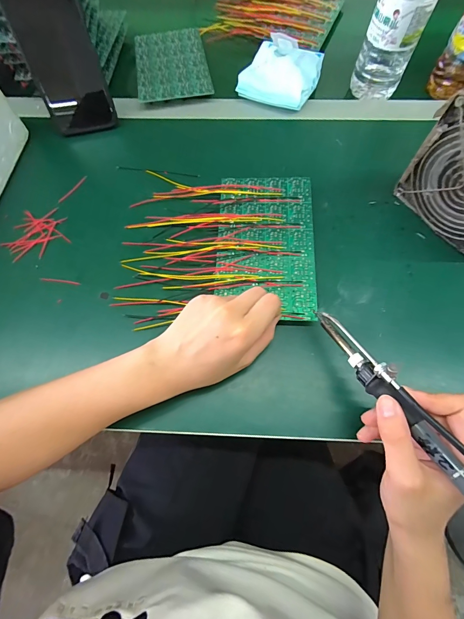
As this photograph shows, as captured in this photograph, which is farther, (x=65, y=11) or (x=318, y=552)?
(x=318, y=552)

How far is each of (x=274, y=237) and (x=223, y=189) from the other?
0.286 ft

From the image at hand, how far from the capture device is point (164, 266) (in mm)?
336

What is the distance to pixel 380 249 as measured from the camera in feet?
1.105

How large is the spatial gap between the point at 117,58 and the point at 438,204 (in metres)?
0.502

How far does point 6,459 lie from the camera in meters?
0.228

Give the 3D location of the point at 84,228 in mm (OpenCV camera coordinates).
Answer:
(-172, -95, 360)

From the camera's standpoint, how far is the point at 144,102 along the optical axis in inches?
16.47

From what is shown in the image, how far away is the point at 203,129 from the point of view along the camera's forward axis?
1.346ft

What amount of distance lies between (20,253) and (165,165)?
0.654 ft

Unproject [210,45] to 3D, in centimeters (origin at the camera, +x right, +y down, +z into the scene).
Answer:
(-3.3, -40.4, 47.1)

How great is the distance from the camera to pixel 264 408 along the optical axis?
0.933 ft

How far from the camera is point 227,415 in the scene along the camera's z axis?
28.1 cm

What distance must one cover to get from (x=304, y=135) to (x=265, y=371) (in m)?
0.312

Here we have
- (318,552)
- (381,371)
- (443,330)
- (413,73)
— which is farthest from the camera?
(413,73)

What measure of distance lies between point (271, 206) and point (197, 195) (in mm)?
87

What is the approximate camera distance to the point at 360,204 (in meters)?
0.363

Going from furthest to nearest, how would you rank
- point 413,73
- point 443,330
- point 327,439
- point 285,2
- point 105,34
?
point 413,73
point 285,2
point 105,34
point 443,330
point 327,439

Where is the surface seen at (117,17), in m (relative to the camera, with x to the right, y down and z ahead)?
(-0.177, -0.451, 0.475)

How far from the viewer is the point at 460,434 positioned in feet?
0.686

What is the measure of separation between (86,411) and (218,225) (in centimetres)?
22.2

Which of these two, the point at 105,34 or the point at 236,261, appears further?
the point at 105,34
